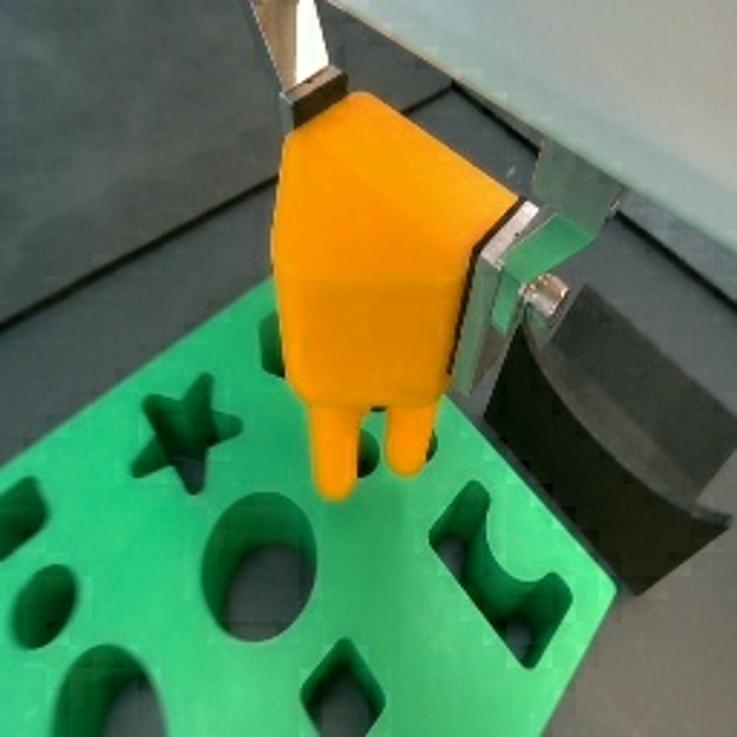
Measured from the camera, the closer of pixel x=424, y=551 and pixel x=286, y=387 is pixel x=424, y=551.
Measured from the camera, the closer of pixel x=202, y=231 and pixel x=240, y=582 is pixel x=240, y=582.
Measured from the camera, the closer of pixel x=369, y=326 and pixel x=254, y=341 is pixel x=369, y=326.
